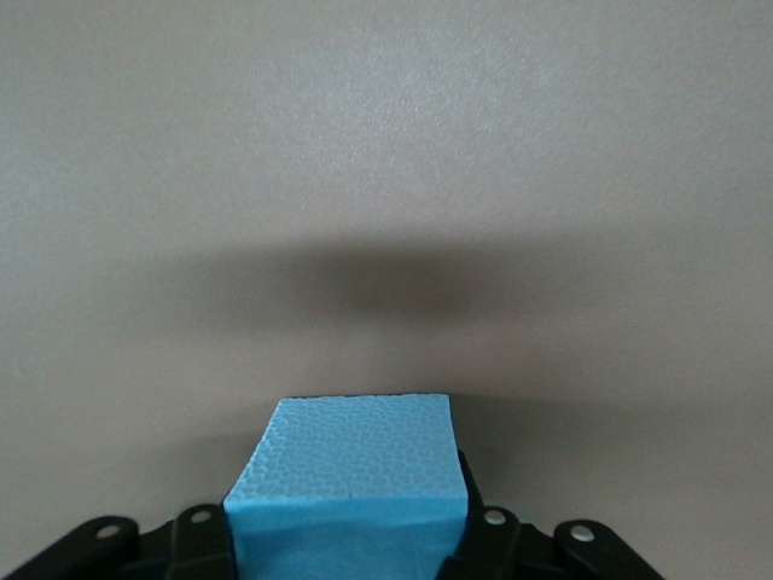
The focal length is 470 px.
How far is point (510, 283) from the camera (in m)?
0.147
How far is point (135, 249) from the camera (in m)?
0.150
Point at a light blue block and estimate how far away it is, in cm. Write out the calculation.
Location: (350, 489)
Endpoints: (233, 487), (465, 487)
Size in the image = 465 - 233 = 232 px
Actual size ~ 5.7 cm
Distance from the camera = focal length * actual size / size in the image = 470 * 5.7 / 232 = 11.5 cm
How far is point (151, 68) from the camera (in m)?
0.137
